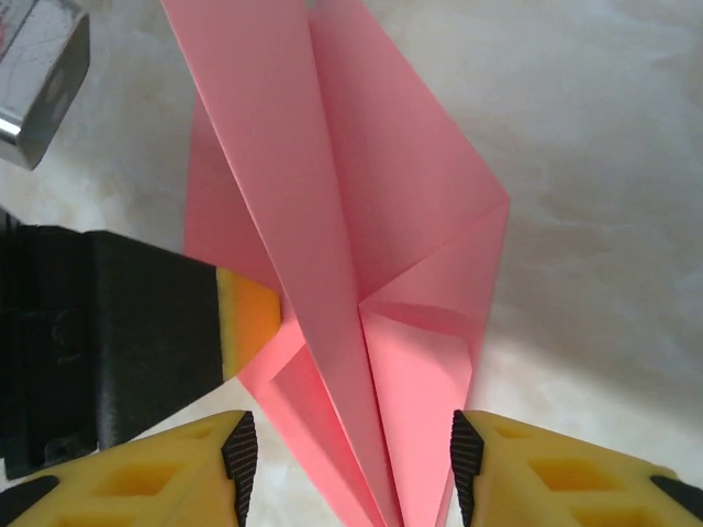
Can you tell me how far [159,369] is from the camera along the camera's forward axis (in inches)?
4.69

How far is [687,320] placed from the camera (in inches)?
4.33

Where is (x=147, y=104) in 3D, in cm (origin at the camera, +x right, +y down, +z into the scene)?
(-9.5, -7.6, 20.0)

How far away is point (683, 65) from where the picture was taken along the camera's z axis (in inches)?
4.25

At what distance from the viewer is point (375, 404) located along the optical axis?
14.8 centimetres

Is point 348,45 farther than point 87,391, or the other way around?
point 348,45

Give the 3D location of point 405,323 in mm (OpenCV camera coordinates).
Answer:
(18, 18, 143)

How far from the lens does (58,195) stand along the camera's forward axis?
0.236m

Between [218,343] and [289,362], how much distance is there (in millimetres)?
41

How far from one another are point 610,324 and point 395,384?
67 millimetres

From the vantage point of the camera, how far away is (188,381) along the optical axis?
12.4 cm

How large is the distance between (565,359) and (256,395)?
11.5cm

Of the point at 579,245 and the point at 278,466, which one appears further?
the point at 278,466

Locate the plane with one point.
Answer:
(331,198)

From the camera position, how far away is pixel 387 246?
0.147 metres

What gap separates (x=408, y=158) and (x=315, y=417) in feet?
0.323

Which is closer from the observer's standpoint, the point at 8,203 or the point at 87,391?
the point at 87,391

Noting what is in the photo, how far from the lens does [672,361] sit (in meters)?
0.112
